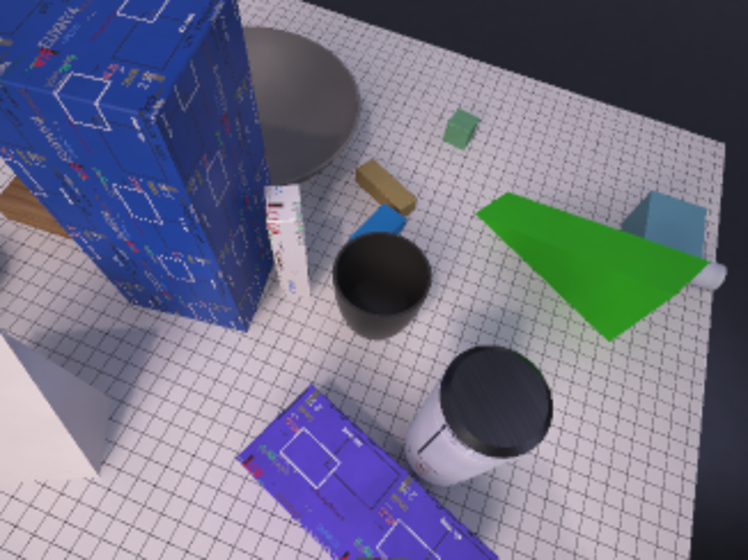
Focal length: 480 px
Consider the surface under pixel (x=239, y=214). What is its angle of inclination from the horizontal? 90 deg
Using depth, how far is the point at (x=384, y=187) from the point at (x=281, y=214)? 6 inches
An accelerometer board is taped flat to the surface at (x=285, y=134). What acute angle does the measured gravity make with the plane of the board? 90 deg
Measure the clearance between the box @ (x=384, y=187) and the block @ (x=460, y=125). 3 inches
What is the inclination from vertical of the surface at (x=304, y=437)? 90 deg
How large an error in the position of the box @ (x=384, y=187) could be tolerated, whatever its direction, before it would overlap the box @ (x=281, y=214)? 3 inches
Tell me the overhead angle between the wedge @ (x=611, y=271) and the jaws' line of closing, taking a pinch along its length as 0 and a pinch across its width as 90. 49 deg
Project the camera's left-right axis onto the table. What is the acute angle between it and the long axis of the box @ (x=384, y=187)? 48 deg
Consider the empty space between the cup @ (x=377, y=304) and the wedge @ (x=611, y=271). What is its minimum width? 4 inches
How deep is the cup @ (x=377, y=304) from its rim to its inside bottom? 2 inches
